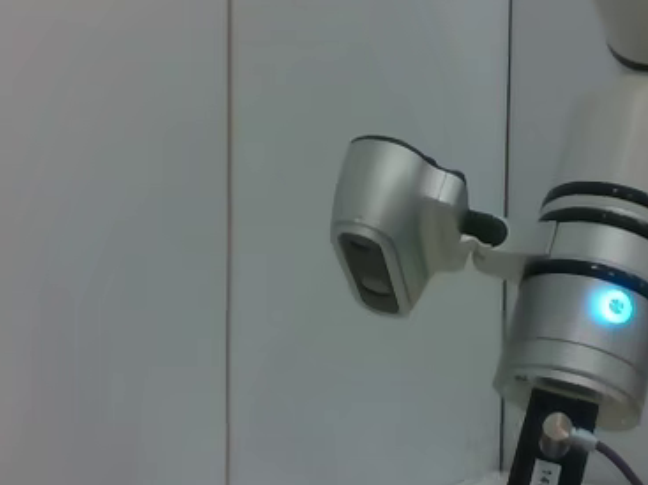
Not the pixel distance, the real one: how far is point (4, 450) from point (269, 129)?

27.2 cm

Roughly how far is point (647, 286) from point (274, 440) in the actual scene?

35.9 cm

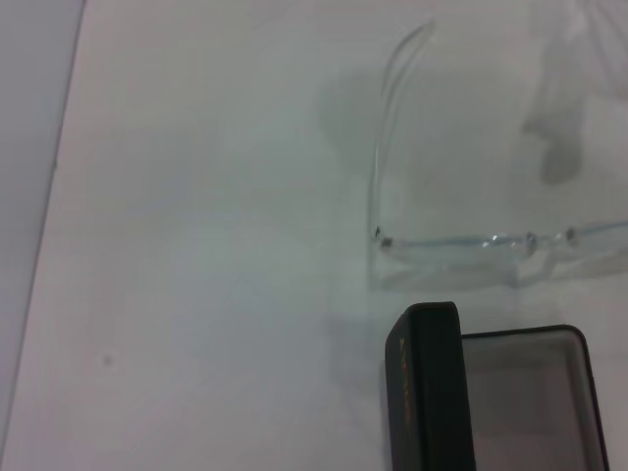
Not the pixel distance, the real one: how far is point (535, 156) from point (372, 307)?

10.9 cm

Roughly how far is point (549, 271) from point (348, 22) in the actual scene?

18.7 cm

